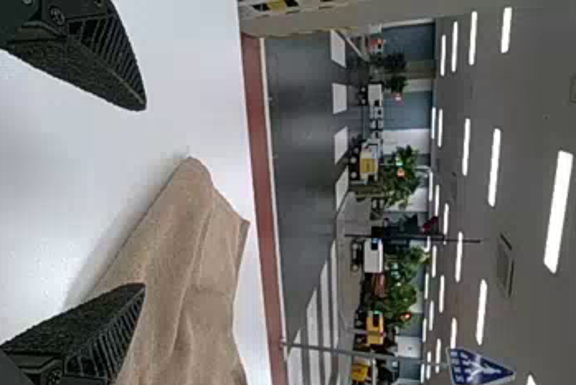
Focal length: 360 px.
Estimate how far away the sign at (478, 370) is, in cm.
280.6
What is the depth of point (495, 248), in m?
5.733
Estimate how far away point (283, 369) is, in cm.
369.1
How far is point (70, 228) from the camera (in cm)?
27.9
